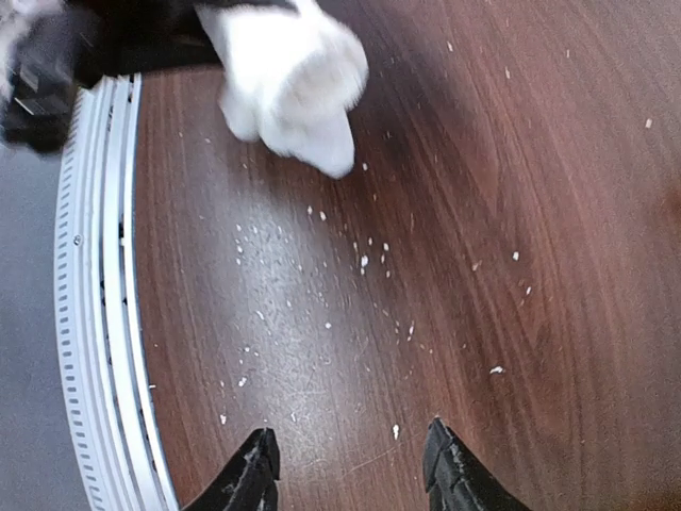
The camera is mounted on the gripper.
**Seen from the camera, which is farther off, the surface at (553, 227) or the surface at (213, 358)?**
The surface at (213, 358)

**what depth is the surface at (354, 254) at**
Roughly 22.0cm

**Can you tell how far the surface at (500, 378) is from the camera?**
Roughly 18.5cm

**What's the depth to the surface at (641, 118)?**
Roughly 18.6cm

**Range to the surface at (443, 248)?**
Roughly 20.7cm

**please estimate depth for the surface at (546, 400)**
Roughly 17.6cm

